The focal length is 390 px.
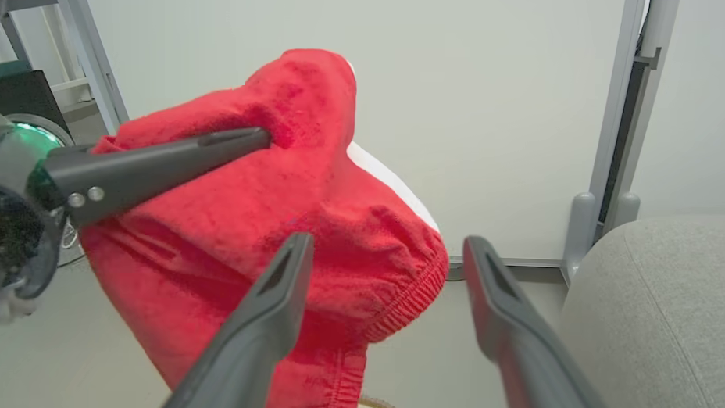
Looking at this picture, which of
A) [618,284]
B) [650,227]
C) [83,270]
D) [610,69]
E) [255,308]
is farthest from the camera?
[83,270]

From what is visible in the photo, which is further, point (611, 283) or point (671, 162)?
point (671, 162)

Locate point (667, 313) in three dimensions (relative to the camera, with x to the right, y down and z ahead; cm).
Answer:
(26.8, 9.6, 30.3)

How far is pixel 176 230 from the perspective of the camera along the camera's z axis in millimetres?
143

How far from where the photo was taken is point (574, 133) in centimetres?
66.1

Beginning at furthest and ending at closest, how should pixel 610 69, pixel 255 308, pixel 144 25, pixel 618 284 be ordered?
pixel 144 25 → pixel 610 69 → pixel 618 284 → pixel 255 308

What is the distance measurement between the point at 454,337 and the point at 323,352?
2.077 ft

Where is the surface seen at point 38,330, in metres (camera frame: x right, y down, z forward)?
(-0.755, 0.294, 0.896)

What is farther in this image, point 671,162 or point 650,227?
point 671,162

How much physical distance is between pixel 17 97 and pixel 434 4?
1740 millimetres

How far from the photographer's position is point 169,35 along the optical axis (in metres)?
0.756

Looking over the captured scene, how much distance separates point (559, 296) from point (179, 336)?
2.752ft

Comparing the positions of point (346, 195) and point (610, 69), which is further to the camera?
point (610, 69)

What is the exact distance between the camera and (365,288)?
157 millimetres

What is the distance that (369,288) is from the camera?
0.517 ft

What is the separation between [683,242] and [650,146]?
13.89 inches

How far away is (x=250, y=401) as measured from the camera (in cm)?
6.6

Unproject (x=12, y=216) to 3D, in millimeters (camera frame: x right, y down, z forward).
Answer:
(-105, 4, 118)

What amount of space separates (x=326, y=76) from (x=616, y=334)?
36.1 centimetres

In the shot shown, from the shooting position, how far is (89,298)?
98.4 centimetres

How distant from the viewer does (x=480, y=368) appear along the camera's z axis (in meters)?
0.661

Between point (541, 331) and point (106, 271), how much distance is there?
161mm

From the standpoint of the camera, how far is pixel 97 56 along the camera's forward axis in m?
0.816
